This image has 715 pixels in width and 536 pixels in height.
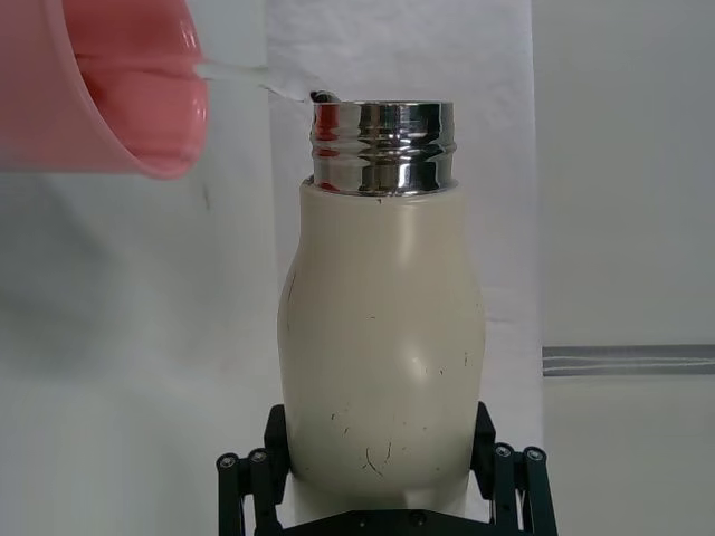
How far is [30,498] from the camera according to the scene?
6.69 inches

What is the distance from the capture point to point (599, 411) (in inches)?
28.83

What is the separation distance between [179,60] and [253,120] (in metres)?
0.297

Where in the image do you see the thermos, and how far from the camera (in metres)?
(381, 357), 0.121 metres

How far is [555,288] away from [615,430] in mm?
259

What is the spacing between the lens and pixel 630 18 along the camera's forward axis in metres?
0.690

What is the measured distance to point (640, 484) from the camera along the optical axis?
73.3cm

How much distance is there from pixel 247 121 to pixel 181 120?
0.938ft

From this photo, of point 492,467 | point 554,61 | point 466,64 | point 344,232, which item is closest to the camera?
point 344,232

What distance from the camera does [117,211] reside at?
22.7 centimetres

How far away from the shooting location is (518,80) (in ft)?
1.671

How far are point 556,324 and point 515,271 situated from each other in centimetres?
27.3

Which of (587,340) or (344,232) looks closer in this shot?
(344,232)

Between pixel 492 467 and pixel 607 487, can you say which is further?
pixel 607 487

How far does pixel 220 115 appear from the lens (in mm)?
355

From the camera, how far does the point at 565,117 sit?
71.7cm

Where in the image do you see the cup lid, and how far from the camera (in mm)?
(107, 91), 148 mm

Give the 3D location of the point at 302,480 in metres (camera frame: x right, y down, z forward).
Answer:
(-0.020, 0.069, 0.148)

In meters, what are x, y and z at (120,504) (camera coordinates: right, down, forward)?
(-0.121, 0.116, 0.220)
